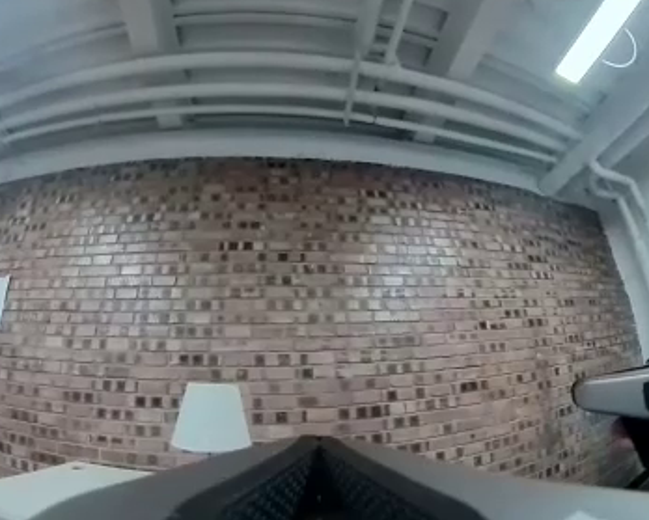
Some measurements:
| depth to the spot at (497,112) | 175 cm. |
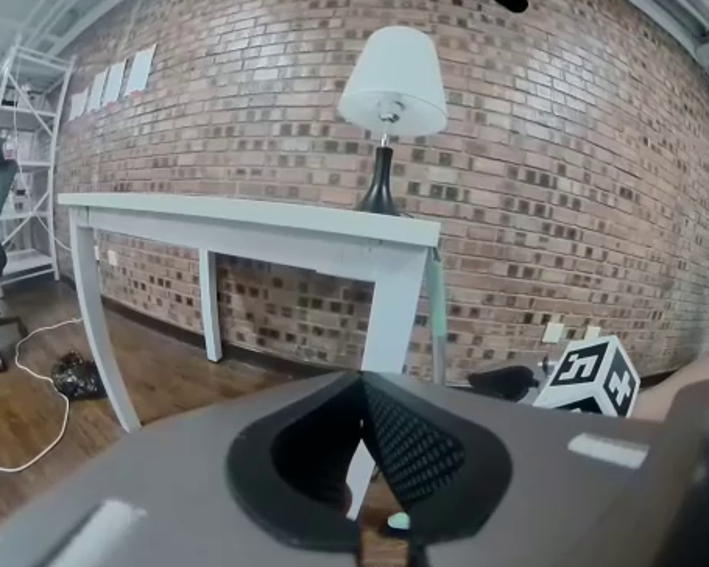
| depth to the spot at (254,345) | 105 cm. |
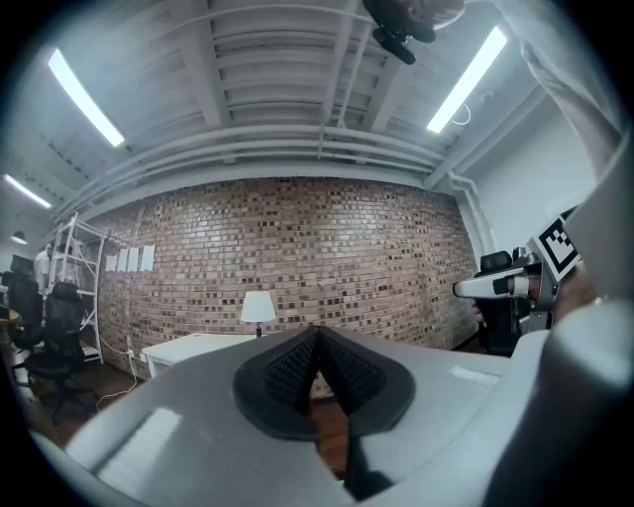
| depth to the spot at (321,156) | 179 cm. |
